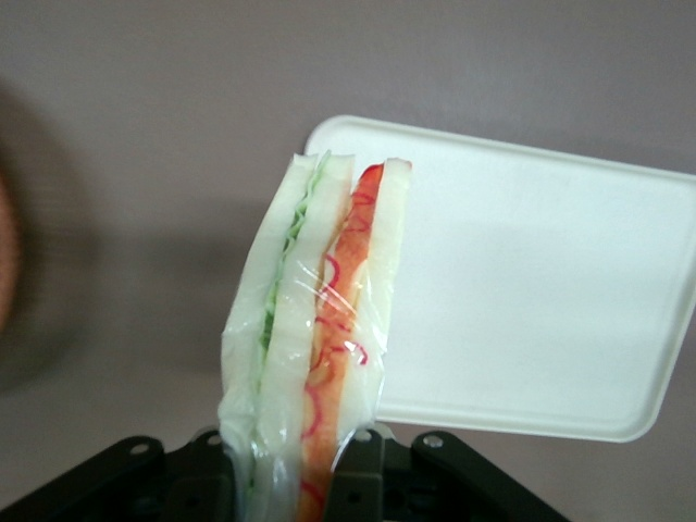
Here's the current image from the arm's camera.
Is the spot at pixel x=458, y=198 out past 16 centimeters from the camera? (yes/no) Yes
Compare the depth of the spot at pixel x=314, y=169 and the spot at pixel x=342, y=319; which is closer to the camera? Pretty sure it's the spot at pixel x=342, y=319.
Tell me the distance from the camera to the spot at pixel x=551, y=86. Measure in cm. It's roughly 35 centimeters from the lens.
What's the depth to the spot at pixel x=214, y=315 (cm)? About 38 centimeters from the camera.
closer to camera: the spot at pixel x=227, y=284 or the spot at pixel x=265, y=287? The spot at pixel x=265, y=287 is closer to the camera.
